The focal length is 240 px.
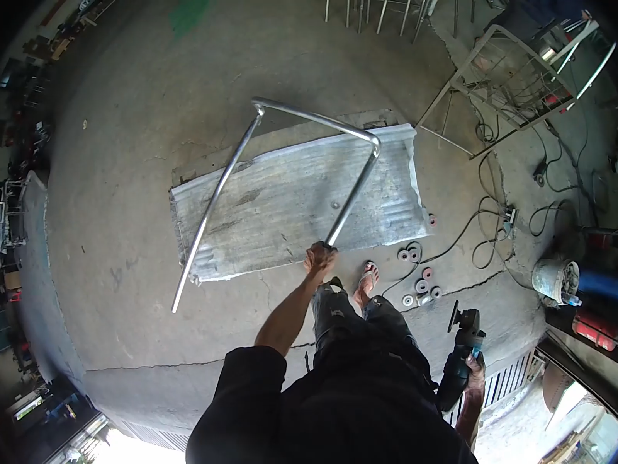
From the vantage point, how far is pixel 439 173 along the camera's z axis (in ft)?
4.137

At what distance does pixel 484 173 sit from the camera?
1267 millimetres

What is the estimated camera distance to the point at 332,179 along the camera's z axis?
2.440 ft

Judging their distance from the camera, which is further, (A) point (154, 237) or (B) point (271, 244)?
(A) point (154, 237)

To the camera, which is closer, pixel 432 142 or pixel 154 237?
pixel 432 142

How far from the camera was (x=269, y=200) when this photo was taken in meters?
0.767

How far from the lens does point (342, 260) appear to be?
1.377 m

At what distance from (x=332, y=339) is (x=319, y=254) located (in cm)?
22.2

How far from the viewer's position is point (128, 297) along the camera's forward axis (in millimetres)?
1579

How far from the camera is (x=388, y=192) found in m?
0.721

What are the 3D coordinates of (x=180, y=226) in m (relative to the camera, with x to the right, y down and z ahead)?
(-0.489, -0.029, 0.813)

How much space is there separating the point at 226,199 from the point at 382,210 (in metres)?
0.523

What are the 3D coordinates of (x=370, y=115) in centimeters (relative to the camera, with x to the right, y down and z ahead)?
(20.6, -39.8, 72.1)

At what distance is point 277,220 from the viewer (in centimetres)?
76.2

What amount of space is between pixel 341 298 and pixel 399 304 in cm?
77.1

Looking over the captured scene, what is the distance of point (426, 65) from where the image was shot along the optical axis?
1212mm

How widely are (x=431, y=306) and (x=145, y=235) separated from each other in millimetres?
2086

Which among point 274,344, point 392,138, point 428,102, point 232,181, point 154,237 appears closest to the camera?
point 274,344

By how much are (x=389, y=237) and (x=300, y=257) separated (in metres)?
0.293

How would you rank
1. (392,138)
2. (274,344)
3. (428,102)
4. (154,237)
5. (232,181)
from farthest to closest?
(154,237) > (428,102) > (232,181) > (392,138) > (274,344)

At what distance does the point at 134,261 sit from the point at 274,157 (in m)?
1.592

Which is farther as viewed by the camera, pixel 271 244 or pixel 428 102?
pixel 428 102

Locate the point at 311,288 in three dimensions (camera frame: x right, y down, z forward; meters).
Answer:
(0.006, 0.133, 0.551)
